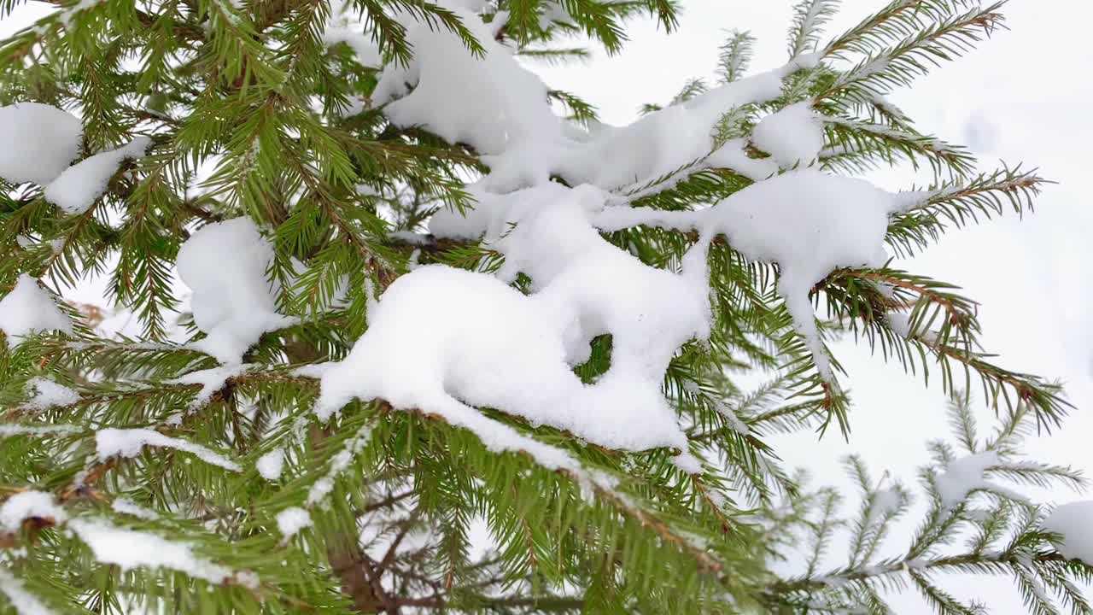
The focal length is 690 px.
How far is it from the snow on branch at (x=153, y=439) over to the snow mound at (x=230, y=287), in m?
That's roughly 0.161 metres.
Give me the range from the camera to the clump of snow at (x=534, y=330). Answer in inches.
Approximately 11.7 inches.
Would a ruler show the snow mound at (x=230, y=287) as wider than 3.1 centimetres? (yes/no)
yes
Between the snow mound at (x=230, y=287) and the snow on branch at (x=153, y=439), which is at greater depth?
Probably the snow mound.
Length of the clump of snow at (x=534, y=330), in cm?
Roughly 16.4 centimetres.
